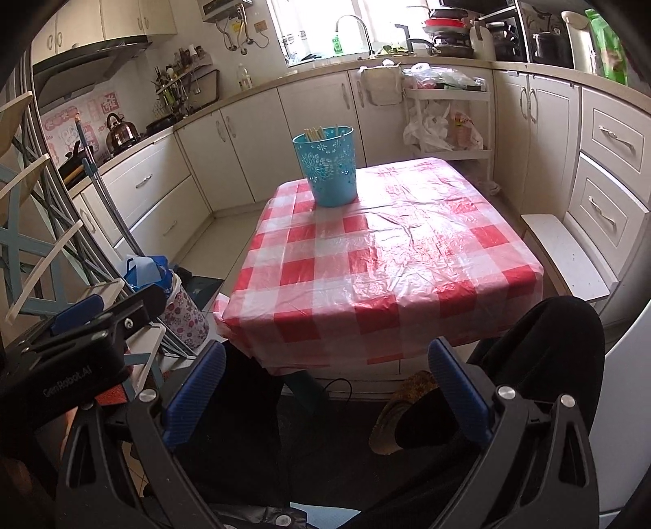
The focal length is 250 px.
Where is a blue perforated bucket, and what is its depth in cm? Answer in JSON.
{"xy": [328, 167], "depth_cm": 47.8}
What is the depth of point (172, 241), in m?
1.304
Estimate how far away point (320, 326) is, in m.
0.340
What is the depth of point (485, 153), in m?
0.887
